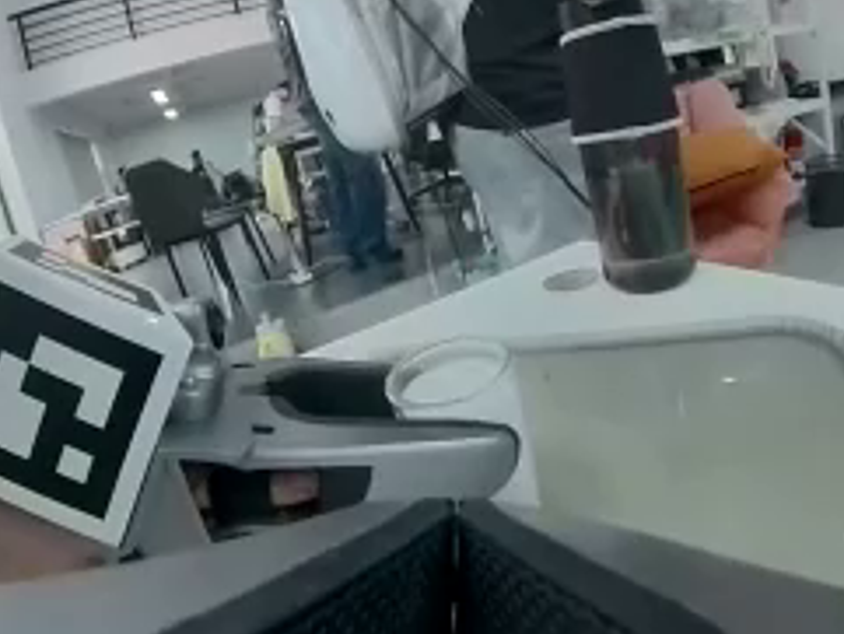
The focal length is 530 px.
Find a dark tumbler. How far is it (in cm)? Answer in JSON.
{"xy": [632, 162], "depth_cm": 40.6}
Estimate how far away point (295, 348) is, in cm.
195.5
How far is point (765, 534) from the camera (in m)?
0.181
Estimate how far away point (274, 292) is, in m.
2.692
